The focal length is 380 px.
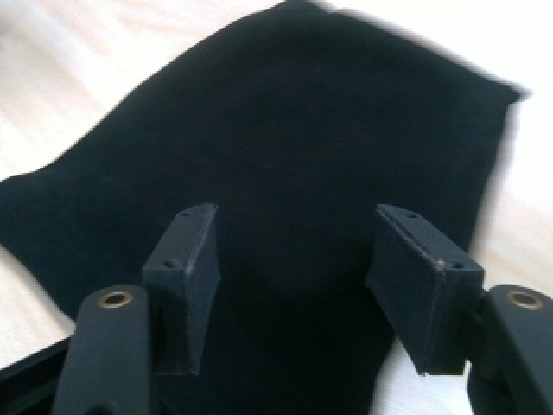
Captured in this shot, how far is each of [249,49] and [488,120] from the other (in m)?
0.14

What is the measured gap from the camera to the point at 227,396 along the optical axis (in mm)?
120

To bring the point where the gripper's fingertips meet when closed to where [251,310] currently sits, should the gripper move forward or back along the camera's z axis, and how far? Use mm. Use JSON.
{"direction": "forward", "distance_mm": 31}

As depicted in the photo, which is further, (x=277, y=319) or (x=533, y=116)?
(x=533, y=116)

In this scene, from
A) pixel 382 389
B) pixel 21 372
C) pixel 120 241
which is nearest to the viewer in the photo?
pixel 21 372

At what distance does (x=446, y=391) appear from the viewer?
142 millimetres

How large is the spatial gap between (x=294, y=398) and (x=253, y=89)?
0.516ft

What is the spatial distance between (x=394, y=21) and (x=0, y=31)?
26.3 centimetres

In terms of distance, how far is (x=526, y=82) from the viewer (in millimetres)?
225

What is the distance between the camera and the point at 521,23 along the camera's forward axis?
25.2 cm

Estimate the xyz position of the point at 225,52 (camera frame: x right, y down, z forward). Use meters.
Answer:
(-0.030, -0.091, 0.220)

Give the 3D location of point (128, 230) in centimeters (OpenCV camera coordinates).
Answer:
(-6.6, 1.0, 16.6)

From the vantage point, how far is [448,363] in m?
0.08

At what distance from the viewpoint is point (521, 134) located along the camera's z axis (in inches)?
8.10

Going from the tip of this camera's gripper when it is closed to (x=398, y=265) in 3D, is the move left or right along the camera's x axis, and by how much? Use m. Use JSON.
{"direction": "right", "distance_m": 0.026}

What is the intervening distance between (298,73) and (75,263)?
15.3 centimetres

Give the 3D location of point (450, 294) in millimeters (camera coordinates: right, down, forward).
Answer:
(34, 17, 75)

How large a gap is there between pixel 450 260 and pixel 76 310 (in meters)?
0.13

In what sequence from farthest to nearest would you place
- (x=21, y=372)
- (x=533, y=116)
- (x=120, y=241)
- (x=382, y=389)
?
(x=533, y=116), (x=120, y=241), (x=382, y=389), (x=21, y=372)

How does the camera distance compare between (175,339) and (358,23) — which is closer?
(175,339)

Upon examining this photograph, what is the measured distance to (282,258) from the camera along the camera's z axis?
6.35 inches

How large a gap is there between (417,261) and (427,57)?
0.18 m

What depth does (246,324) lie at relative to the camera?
14.0 cm

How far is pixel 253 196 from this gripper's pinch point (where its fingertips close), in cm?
6.8

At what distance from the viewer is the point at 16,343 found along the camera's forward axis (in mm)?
143

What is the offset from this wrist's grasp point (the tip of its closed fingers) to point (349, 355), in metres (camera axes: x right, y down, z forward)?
(0.021, 0.045, 0.018)

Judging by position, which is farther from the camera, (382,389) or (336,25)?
(336,25)
